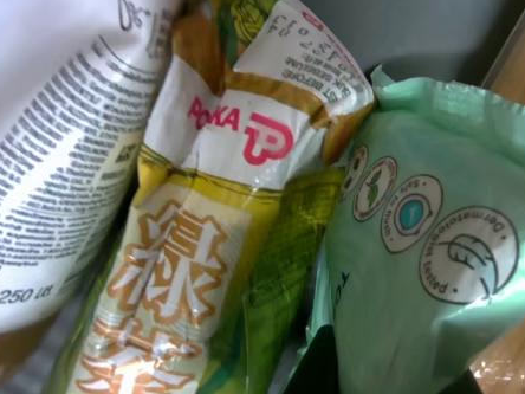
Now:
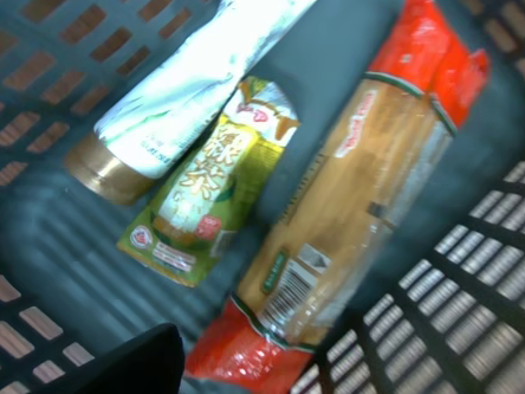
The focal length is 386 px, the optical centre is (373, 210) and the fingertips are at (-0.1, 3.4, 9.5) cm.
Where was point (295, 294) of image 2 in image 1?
out of view
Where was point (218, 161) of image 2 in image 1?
[165, 316]
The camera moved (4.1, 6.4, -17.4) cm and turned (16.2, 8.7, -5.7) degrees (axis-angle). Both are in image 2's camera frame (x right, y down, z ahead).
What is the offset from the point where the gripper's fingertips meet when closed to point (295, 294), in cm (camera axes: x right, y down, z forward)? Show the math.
In image 1: out of view, so can't triangulate
Estimated depth ≈ 24.4 cm
Right of the camera = (x - centre x) · depth / focal length = (295 - 373) · 24.4 / 386 = -4.9 cm
Down from the camera = (y - centre y) · depth / focal length = (294 - 210) · 24.4 / 386 = 5.3 cm
Offset = (right, down, depth) - fingertips = (-4.9, 5.3, 24.4) - (-0.1, 3.4, 9.5) = (-4.8, 1.9, 14.9) cm
Would the fingertips close on that exact spot? no
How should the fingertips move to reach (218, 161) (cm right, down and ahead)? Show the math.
In image 1: (165, 316)
Lens distortion: small
Corrected for the turn = (165, 316) rotated by (-16.2, -8.7, 5.7) degrees = (28, 437)
Disparity in y = 437 - 161 = 276 px
Pixels from centre = 437 - 210 = 227 px
Depth = (focal length · move down - pixels from centre · move ahead) / disparity = (386 · 6.4 - 227 · (-17.4)) / 276 = (2470.4 - (-3949.8)) / 276 = 6420.2 / 276 = 23.3 cm
Right of the camera = (x - centre x) · depth / focal length = (218 - 373) · 23.3 / 386 = -9.4 cm
Down from the camera = (y - centre y) · depth / focal length = (161 - 210) · 23.3 / 386 = -3.0 cm
Offset = (right, down, depth) - fingertips = (-9.4, -3.0, 23.3) - (-0.1, 3.4, 9.5) = (-9.3, -6.4, 13.8) cm
Would the fingertips close on that exact spot? no
